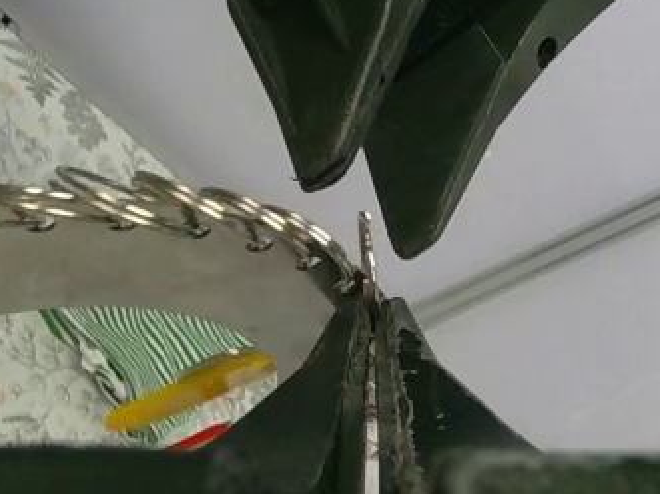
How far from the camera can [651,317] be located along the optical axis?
0.894 m

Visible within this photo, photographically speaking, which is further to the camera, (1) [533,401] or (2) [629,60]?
(1) [533,401]

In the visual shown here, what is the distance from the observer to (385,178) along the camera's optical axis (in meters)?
0.223

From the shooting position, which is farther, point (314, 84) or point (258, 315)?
point (314, 84)

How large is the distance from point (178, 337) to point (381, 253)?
39.4cm

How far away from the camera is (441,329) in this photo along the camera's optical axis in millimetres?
1096

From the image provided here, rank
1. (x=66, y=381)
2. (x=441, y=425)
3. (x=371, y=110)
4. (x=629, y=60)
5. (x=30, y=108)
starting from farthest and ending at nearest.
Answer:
(x=629, y=60) > (x=30, y=108) > (x=66, y=381) > (x=371, y=110) > (x=441, y=425)

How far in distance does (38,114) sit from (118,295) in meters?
0.614

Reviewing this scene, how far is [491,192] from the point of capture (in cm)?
96.3

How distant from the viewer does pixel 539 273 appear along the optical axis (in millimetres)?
1030

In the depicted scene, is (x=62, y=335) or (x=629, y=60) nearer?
(x=62, y=335)

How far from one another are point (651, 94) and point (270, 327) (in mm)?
820

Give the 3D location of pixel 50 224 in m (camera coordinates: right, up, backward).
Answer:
(-0.046, 0.004, -0.133)

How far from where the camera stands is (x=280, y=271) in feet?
0.474

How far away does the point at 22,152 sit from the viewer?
2.212ft

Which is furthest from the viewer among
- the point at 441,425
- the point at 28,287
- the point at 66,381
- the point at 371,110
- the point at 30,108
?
the point at 30,108

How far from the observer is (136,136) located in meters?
0.869

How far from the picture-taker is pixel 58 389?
598 millimetres

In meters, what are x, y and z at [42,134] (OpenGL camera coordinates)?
(-0.254, 0.100, -0.704)

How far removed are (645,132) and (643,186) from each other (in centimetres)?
8.5

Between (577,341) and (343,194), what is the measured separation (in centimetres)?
33.7

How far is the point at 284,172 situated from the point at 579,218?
384 millimetres

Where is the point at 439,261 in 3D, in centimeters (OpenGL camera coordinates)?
(14.9, -2.0, -105.3)
